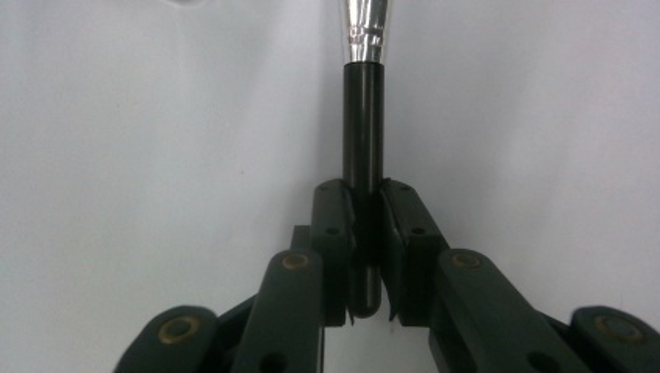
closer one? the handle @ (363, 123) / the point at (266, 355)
The point at (266, 355)

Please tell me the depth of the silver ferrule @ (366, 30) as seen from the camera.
8.5 centimeters

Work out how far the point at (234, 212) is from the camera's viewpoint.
10.5 centimeters

